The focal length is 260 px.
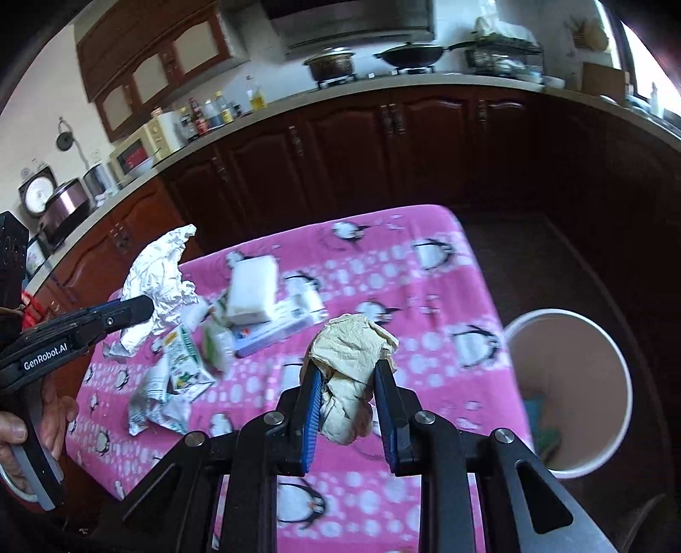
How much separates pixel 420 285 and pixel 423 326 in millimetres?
62

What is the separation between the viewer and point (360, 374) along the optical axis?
0.11 metres

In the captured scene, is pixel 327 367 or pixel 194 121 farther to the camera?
pixel 194 121

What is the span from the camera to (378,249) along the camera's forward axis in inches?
14.50

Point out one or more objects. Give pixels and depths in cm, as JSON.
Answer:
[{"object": "white bin", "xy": [566, 323], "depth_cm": 32.0}, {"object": "white box", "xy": [251, 293], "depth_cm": 32.5}, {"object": "cream-coloured tissue wad", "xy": [353, 357], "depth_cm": 11.5}]

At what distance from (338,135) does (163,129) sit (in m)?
1.06

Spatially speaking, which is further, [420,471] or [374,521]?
[374,521]

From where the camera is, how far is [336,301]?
1.155 feet

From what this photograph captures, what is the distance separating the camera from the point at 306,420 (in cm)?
8.0

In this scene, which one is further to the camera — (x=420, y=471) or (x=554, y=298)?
(x=554, y=298)

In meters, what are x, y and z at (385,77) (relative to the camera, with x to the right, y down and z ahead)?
(0.174, -0.918, 0.771)

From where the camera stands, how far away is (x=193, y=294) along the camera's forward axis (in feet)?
0.60

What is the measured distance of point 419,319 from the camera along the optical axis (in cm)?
29.4

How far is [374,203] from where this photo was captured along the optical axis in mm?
1227

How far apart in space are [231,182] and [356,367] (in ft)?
4.30

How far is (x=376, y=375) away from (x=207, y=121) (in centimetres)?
166.8

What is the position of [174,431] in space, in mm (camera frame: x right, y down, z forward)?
(-205, 157, 243)

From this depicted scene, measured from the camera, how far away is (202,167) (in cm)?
104.6
